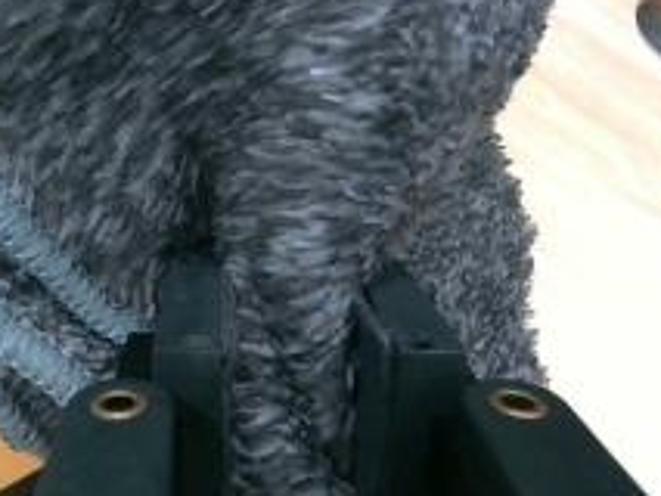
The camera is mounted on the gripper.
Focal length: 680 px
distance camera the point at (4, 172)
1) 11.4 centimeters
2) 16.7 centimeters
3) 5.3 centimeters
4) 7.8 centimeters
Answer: 4) 7.8 centimeters
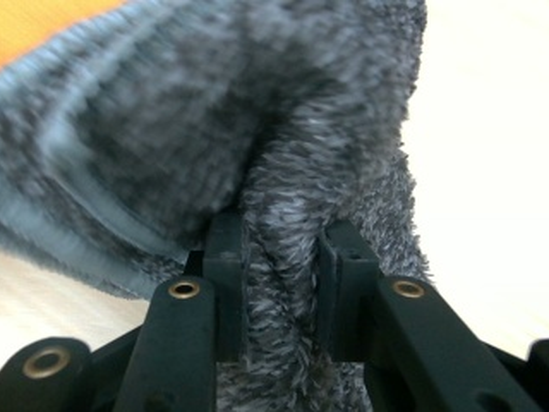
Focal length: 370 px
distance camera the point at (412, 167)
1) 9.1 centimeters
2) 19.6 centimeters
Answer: 2) 19.6 centimeters
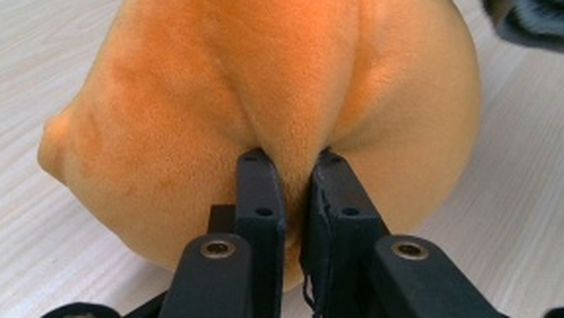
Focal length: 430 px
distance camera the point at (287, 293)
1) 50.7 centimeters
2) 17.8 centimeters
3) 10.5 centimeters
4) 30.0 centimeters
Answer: 2) 17.8 centimeters
